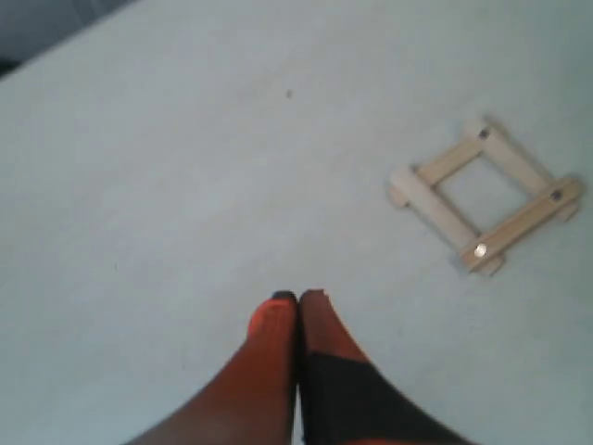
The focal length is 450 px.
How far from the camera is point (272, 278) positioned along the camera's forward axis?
39.0 centimetres

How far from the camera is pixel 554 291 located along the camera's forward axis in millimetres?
360

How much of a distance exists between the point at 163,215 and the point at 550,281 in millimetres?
332

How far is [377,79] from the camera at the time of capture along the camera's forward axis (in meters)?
0.441

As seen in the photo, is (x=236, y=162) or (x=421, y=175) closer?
(x=421, y=175)

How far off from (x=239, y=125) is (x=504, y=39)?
26.5cm

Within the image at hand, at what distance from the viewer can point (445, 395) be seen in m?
0.343

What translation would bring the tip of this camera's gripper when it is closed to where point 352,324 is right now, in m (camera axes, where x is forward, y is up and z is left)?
(0.250, -0.067, -0.045)

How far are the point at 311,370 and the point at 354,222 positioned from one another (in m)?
0.321

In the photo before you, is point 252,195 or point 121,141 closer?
point 252,195

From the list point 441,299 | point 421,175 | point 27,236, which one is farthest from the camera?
point 27,236

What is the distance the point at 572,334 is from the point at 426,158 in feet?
0.580

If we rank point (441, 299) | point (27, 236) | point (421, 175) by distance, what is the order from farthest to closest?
point (27, 236)
point (421, 175)
point (441, 299)

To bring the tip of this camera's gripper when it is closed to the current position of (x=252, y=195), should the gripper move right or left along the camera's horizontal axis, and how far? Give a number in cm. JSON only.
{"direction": "left", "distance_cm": 4.1}

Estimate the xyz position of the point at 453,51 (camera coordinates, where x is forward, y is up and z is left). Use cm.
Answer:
(44.0, 14.4, -15.2)

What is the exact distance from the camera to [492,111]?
1.365 feet

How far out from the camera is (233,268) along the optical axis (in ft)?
1.304

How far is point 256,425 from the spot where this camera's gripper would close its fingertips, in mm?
58

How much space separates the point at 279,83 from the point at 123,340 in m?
0.275

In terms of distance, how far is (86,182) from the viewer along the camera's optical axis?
44.4 cm

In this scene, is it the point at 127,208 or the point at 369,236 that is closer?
the point at 369,236

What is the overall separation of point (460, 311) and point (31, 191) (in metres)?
0.407

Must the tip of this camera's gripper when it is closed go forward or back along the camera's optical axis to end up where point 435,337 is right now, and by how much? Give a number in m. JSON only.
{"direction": "forward", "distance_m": 0.239}

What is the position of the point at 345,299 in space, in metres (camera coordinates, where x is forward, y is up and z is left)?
(0.377, -0.081, -0.042)

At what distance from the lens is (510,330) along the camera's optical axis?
0.354 m

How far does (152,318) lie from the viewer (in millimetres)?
391

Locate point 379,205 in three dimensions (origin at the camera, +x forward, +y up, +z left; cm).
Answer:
(40.1, -0.3, -7.5)
